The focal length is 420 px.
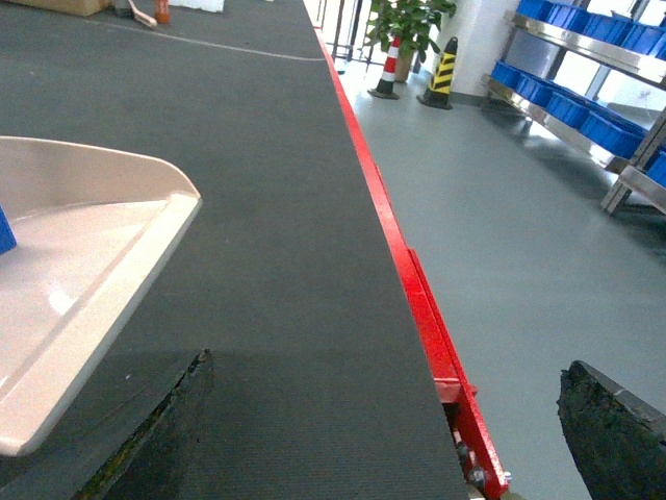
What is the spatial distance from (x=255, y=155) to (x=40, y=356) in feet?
1.982

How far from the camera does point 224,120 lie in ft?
2.780

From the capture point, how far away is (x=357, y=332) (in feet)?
1.457

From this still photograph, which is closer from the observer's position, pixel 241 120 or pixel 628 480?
pixel 628 480

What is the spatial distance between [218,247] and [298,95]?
66.6cm

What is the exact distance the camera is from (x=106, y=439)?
0.226 feet

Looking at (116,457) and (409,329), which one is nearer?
(116,457)

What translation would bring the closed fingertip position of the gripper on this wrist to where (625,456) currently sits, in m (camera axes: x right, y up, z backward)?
(0.044, -0.014, 0.024)

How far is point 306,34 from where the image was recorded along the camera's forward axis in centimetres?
167.5

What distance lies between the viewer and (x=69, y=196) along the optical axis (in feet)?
1.022

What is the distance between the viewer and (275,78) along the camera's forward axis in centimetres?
112.4

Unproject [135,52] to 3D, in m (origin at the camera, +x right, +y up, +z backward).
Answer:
(-0.529, 0.537, -1.082)

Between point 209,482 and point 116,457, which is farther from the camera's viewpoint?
point 209,482

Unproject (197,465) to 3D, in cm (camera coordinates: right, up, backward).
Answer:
(-10.6, -15.4, -31.1)

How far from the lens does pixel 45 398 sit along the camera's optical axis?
0.173 meters

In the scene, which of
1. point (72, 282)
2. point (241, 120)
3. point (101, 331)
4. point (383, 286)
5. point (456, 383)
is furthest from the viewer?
point (241, 120)

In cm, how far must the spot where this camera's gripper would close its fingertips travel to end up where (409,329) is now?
37.0

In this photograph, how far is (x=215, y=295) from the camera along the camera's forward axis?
0.451 m

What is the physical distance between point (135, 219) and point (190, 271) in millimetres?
169

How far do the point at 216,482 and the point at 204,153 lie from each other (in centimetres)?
55.5

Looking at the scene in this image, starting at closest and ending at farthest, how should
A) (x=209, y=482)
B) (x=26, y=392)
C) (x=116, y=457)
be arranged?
1. (x=116, y=457)
2. (x=26, y=392)
3. (x=209, y=482)

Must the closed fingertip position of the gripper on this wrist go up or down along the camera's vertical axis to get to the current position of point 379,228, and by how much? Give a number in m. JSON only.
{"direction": "up", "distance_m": 0.068}

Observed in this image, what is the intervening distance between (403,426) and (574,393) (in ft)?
0.982

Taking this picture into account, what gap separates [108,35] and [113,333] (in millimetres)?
1246

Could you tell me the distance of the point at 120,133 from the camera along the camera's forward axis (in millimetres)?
717

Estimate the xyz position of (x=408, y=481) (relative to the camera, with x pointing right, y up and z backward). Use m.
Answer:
(0.055, -0.176, -0.329)

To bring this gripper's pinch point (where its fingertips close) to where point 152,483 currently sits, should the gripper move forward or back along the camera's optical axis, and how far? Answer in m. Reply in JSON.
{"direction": "back", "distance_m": 0.026}
